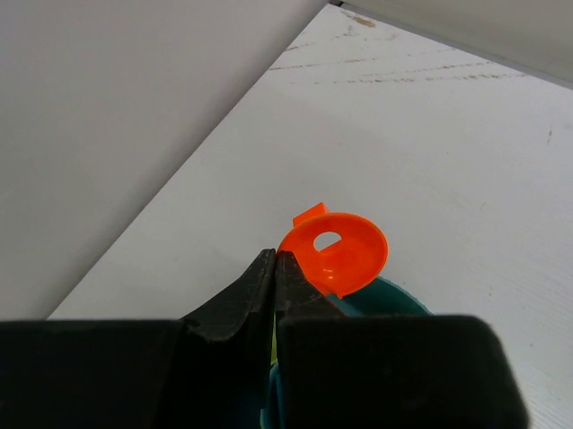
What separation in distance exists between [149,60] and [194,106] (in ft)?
0.25

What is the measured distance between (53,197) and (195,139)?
0.498 feet

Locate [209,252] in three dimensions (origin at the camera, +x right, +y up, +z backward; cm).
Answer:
(-7.0, -3.5, -32.2)

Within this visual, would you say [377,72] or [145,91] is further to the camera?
[377,72]

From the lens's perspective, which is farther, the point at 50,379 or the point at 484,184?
the point at 484,184

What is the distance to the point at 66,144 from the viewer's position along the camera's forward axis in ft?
0.85

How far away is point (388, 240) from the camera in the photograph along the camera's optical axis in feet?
1.01

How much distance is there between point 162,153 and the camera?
0.35 m

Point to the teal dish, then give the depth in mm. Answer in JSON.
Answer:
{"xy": [403, 301], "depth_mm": 208}

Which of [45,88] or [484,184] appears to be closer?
[45,88]

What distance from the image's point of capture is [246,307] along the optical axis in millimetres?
86

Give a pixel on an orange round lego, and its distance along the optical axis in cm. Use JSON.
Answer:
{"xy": [340, 250], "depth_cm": 16.4}

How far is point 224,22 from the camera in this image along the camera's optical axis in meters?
0.33

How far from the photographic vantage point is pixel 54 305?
1.069 feet

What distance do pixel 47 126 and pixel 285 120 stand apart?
21.5cm

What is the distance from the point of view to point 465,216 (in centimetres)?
31.0

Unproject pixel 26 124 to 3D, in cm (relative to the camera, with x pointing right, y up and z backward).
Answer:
(-17.0, 5.9, -22.9)

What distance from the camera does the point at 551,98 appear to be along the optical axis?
353 mm

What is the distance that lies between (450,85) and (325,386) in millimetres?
412
